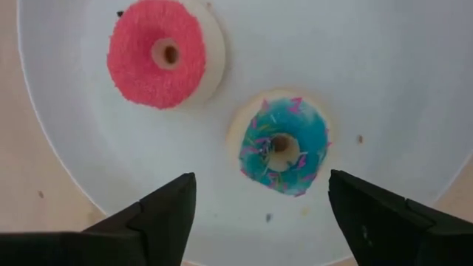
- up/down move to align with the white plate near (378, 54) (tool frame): Up 5.3 cm.
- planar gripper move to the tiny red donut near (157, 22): Left 4.3 cm, then up 6.5 cm.
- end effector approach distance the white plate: 0.7 cm.
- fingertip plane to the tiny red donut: 0.8 cm.
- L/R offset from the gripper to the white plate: Right 4.8 cm.
